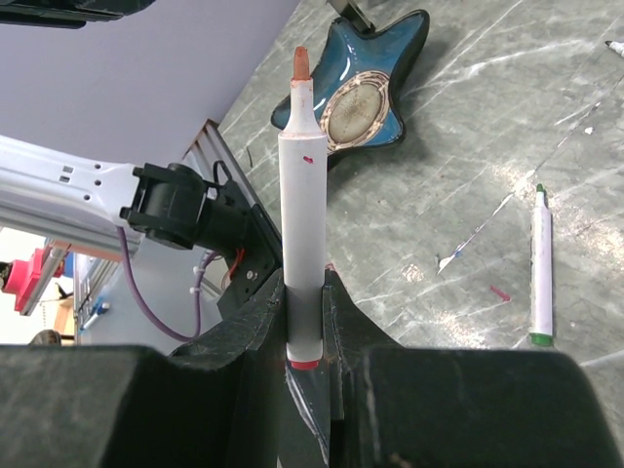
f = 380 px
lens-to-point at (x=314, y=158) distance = 10.0 centimetres
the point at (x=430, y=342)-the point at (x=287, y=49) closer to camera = the point at (x=430, y=342)
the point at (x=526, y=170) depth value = 28.9 centimetres
